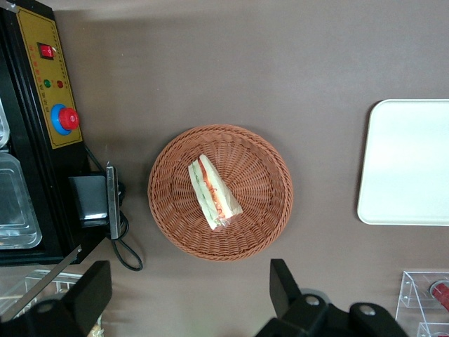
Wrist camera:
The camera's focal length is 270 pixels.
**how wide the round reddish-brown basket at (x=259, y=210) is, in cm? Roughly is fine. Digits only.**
29

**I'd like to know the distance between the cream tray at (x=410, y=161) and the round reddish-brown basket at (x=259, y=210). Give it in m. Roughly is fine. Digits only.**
0.33

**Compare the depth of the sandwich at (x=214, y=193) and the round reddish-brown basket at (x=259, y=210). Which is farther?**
round reddish-brown basket

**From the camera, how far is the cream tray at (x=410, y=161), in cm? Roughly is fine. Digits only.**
56

